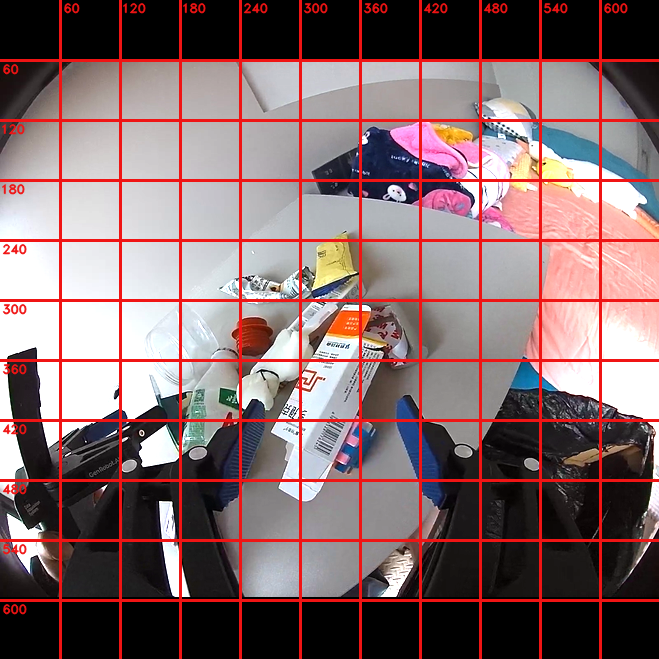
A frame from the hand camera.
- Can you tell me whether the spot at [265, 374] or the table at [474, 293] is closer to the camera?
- The spot at [265, 374].
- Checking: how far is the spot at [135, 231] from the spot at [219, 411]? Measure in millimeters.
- ~346 mm.
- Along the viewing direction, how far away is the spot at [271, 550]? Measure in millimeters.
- ~153 mm.
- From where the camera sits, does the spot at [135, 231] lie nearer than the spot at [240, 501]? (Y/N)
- N.
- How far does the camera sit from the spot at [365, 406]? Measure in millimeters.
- ~204 mm.
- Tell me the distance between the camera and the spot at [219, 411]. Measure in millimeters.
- ~206 mm.
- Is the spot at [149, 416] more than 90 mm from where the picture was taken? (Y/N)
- Y.
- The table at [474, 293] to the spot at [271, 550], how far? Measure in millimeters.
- ~307 mm.
